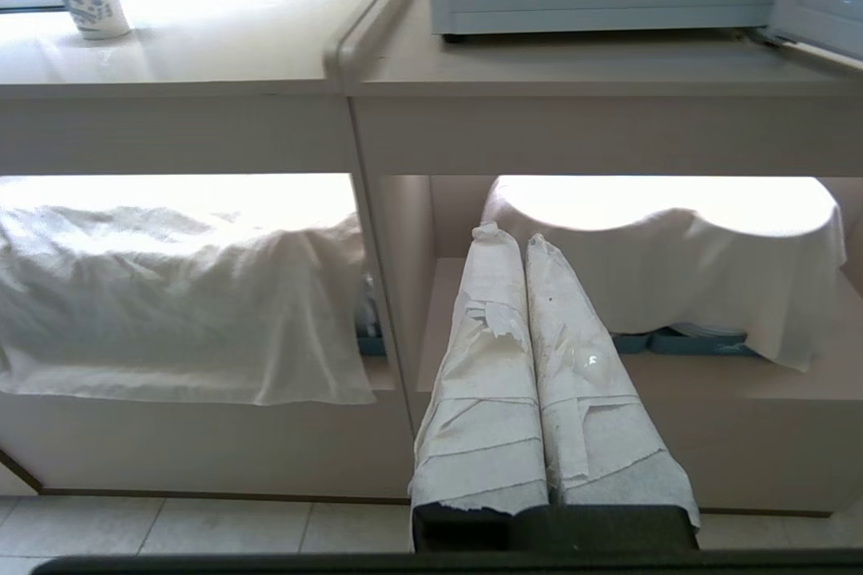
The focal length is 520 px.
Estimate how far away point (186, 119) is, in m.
0.53
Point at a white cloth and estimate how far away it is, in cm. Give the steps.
Pixel: (700, 250)
Edge pixels: (485, 209), (835, 280)
Span in pixels = sqrt((835 - 485)^2 + (280 - 209)^2) = 357 px
Real span: about 53.6 cm
Distance = focal length * real span / span in pixels = 520 * 53.6 / 357 = 78.1 cm
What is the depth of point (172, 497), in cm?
112.7
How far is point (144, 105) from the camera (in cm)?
52.1
